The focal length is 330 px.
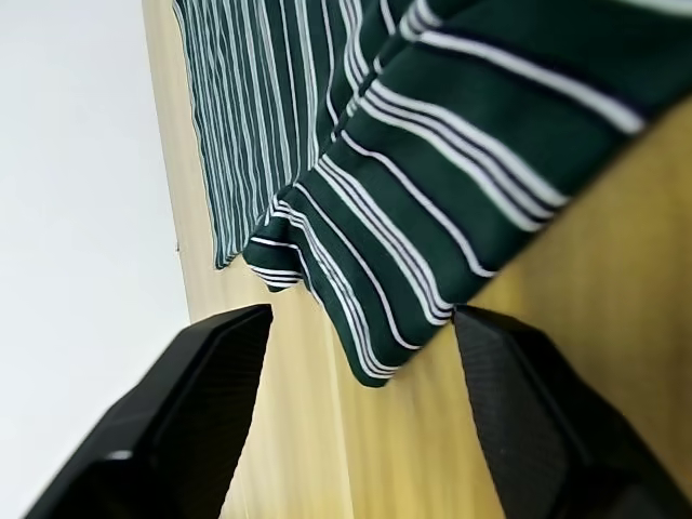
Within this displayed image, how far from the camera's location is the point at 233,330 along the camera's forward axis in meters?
0.073

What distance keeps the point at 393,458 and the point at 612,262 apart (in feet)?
0.396

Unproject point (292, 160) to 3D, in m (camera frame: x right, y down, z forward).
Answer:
(-0.034, -0.068, 0.186)

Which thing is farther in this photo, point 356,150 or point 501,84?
point 356,150

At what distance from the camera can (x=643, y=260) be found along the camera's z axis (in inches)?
2.78

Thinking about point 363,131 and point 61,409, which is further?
point 61,409

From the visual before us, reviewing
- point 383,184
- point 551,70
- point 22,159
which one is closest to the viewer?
point 551,70

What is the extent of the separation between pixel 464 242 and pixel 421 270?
0.055 feet

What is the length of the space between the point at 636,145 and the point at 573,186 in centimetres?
1.3

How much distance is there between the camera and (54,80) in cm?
55.4

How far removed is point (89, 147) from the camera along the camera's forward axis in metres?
0.593

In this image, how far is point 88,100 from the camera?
1.910 feet

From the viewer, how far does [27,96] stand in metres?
0.537

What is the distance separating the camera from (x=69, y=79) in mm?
565

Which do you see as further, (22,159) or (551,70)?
(22,159)

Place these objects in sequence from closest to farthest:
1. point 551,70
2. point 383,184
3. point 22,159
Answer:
point 551,70, point 383,184, point 22,159

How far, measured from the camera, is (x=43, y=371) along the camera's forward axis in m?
0.586

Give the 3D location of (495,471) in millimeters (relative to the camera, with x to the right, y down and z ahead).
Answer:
(31, 42, 72)

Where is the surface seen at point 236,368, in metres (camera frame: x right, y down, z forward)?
(-0.027, 0.020, 0.075)

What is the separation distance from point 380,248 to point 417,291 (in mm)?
23

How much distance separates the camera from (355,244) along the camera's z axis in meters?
0.134

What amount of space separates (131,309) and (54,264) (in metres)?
0.145

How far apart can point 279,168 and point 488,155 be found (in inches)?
5.70
